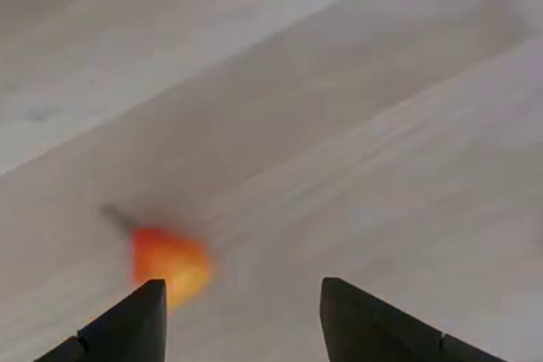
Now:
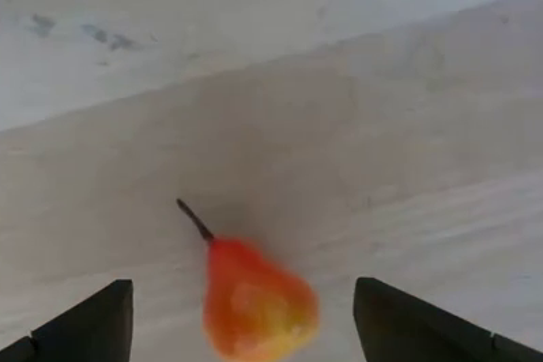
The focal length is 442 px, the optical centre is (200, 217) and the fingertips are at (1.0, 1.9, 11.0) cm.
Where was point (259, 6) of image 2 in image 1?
[134, 65]
